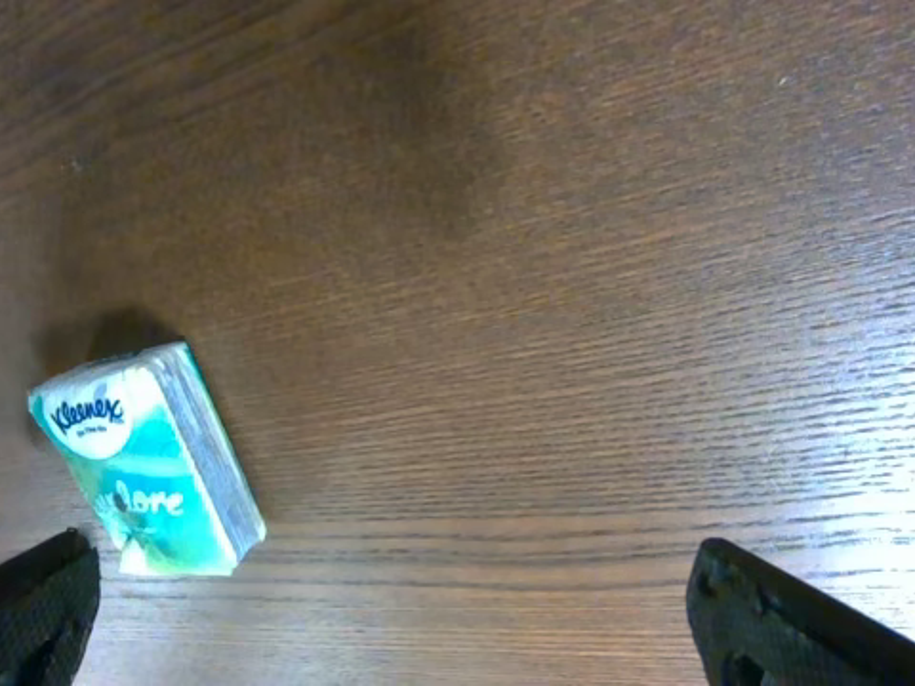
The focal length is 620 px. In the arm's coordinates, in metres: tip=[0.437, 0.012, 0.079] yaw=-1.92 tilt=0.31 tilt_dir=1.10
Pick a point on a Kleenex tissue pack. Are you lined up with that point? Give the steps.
Kleenex tissue pack: at (122, 412)
Going straight down, the gripper lands at: (488, 356)
Error right in the picture ≈ -0.104 m
Error up in the picture ≈ -0.023 m
Picture right, in the arm's axes = (cos(yaw), sin(yaw)) = (cos(-1.92), sin(-1.92)) = (-0.342, -0.940)
Picture up, in the arm's axes = (-sin(yaw), cos(yaw)) = (0.940, -0.342)
Move = error right × picture right + error up × picture up = -0.104 × (-0.342, -0.940) + (-0.023) × (0.940, -0.342) = (0.014, 0.106) m
Goal = tip + move = (0.437, 0.012) + (0.014, 0.106) = (0.451, 0.118) m
Length of the move = √(0.014² + 0.106²) = 0.107 m
Lined up (within 0.02 m)? 0.107 ≥ 0.02, so no
